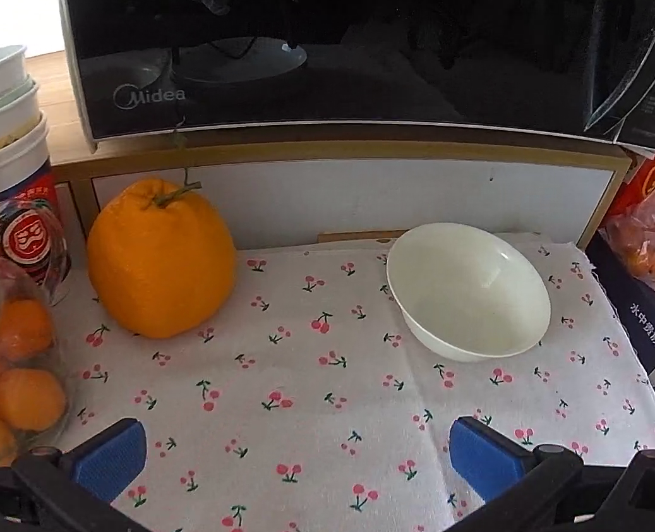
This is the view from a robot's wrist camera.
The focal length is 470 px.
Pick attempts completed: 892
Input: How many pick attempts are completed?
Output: 892 attempts
Input: Is point [501, 207] at a shallower depth than point [430, 500]?
Output: nope
Input: In terms of depth, which comes first from the camera: point [115, 393] or point [472, 189]? Tell me briefly.
Output: Point [115, 393] sits closer.
Input: Point [504, 412] vs point [138, 127]: is the first one farther from the camera?
Output: yep
Input: Does the black microwave at [365, 10] appear deeper in the image than the cherry-print cloth at [302, 402]?
Output: nope
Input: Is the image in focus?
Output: Yes, mostly sharp and evenly lit
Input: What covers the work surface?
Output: A white cloth with a small printed pattern
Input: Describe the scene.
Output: A large orange fruit and an empty white bowl sit on a patterned cloth, with a dark Midea appliance behind them. Bagged orange fruit and stacked containers are on the left, and more packaged items are at the right edge. Two gripper fingers with blue pads reach in from the bottom.
